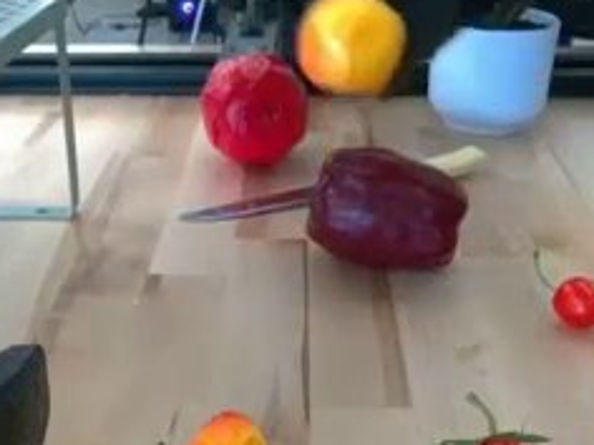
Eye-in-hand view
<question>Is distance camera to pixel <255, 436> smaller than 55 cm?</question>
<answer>yes</answer>
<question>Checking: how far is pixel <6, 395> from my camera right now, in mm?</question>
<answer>around 90 mm</answer>
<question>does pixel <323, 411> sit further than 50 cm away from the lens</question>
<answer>no</answer>
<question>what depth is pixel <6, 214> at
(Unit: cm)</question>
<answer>around 50.4 cm</answer>
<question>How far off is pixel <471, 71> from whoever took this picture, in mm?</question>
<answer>around 634 mm</answer>
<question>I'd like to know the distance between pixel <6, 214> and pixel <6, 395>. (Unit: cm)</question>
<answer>around 44.1 cm</answer>
